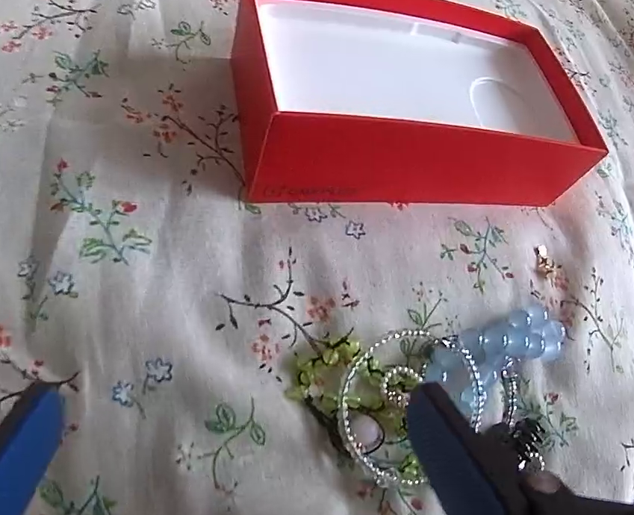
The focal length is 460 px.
> What distance is the point at (437, 356) from the camera at? Reply in plain English.
The depth is 18.7cm.
> i need the depth for the point at (390, 73)
Reply in plain English.
The depth is 20.0cm.
> Am I right that the point at (586, 176) is closer to the camera than the point at (479, 334), or not?
no
> Find the distance between the point at (124, 279) and the camera. Reply in plain English.
Roughly 15.8cm from the viewpoint.
> Any idea how far the point at (586, 176) is from the point at (141, 119)? Reply in plain English.
roughly 26.9cm
> Less than 20cm between the lens and the point at (85, 487)?
yes
> What distance separates the point at (141, 119) from the camera? Reply in plain English.
Roughly 18.8cm from the viewpoint.
